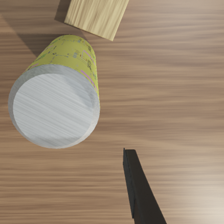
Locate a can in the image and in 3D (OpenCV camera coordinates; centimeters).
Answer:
(57, 95), at (-3.0, -0.9, 13.5)

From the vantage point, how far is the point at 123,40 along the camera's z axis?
258 millimetres

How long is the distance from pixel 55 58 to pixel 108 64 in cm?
12.8

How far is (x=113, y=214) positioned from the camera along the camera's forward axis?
0.353 meters

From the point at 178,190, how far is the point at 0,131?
0.240 meters

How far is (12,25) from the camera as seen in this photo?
24.2 centimetres

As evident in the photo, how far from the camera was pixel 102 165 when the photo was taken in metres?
0.319

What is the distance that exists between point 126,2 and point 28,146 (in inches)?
7.75

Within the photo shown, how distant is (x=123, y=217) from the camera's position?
357 millimetres

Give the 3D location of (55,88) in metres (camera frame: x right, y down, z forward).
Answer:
(-0.030, -0.013, 0.134)

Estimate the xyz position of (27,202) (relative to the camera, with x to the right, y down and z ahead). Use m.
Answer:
(-0.114, 0.123, 0.335)

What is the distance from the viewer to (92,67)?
0.577 feet

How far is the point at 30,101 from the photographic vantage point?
13.5 centimetres

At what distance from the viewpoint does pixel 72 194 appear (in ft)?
1.097
